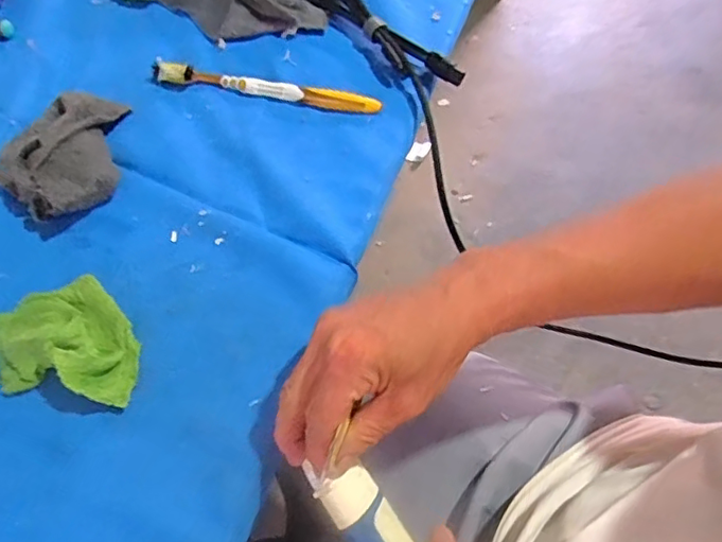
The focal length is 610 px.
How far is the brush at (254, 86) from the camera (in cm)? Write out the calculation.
Edges: (152, 70), (380, 109)
Real span parallel to the image plane ≈ 18.6 cm
Apparent span = sqrt((380 - 152)^2 + (109 - 70)^2) = 231 px
Depth = focal length * real span / apparent span = 610 * 18.6 / 231 = 49.1 cm
